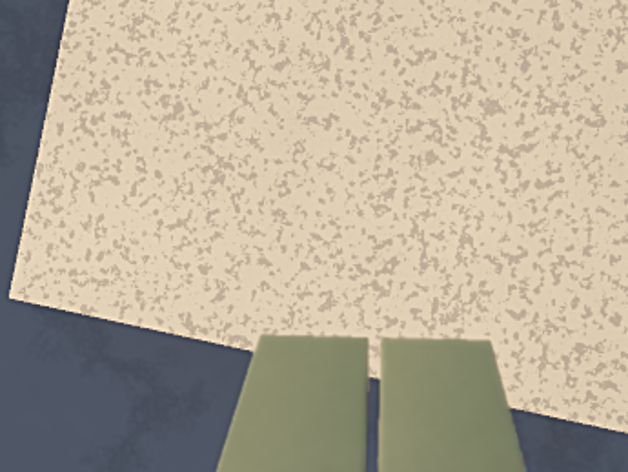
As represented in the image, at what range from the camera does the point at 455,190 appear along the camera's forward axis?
0.830 ft

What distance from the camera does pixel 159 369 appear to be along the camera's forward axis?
327 mm

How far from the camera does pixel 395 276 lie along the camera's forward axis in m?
0.255

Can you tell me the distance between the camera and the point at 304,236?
259 millimetres

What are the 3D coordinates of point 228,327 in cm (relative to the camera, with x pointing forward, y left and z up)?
(26.3, 2.2, -2.3)

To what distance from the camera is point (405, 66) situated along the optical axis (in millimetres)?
255

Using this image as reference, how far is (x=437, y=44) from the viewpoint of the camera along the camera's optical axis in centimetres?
25.4

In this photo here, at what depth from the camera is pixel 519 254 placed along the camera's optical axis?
25.0 centimetres

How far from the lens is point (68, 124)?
27.0cm
